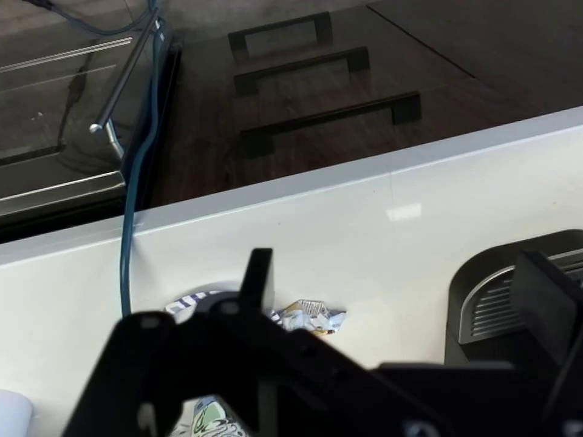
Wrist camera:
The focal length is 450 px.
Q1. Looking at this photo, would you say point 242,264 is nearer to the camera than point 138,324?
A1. No.

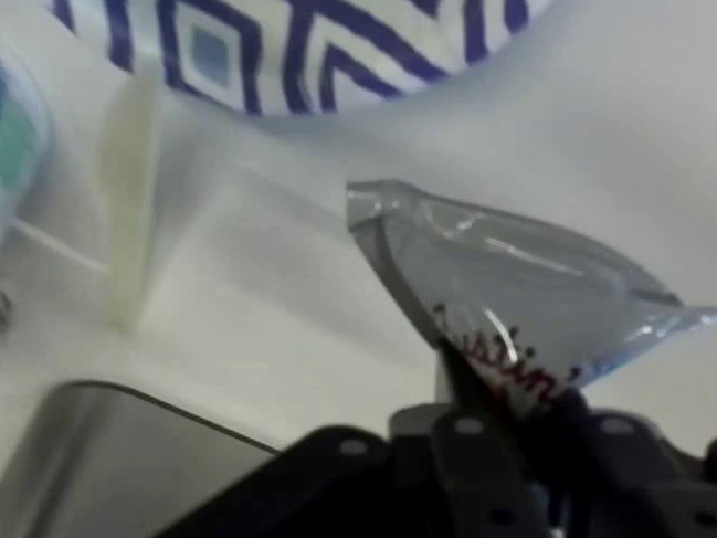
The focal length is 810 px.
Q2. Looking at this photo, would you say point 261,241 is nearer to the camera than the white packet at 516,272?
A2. No.

